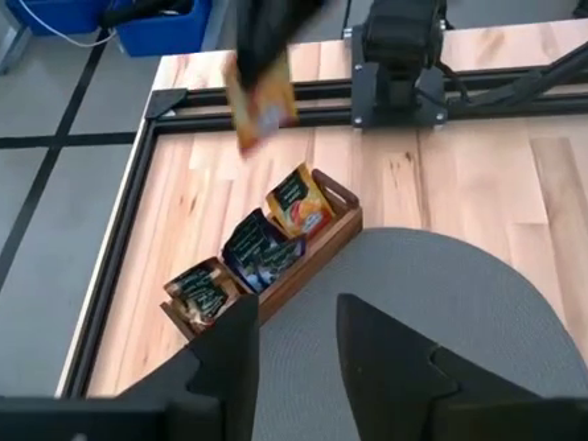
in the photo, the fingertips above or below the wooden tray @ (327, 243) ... below
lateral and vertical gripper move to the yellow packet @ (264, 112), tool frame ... 1 centimeter to the left; 4 centimeters up
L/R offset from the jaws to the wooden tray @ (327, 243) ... 6 centimeters to the right
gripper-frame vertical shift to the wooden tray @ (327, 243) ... 11 centimeters down
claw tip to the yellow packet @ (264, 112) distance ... 20 centimeters
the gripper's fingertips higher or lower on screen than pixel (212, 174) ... lower
